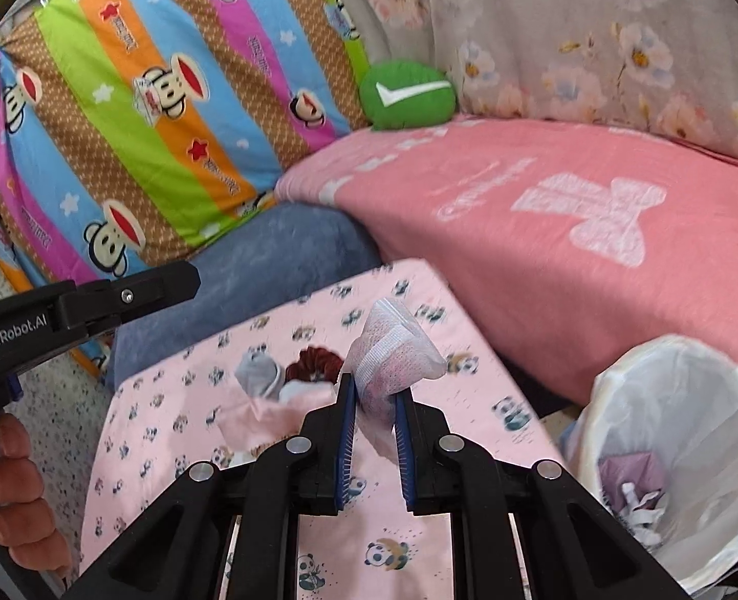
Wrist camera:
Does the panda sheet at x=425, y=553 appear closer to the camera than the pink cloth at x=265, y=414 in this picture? Yes.
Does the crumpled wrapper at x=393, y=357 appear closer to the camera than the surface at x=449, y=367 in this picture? Yes.
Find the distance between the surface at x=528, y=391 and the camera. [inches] Approximately 18.7 in.
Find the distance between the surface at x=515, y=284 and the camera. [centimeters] Approximately 39.2 cm.
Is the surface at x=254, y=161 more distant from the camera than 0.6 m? Yes.
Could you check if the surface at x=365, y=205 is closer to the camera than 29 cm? No.
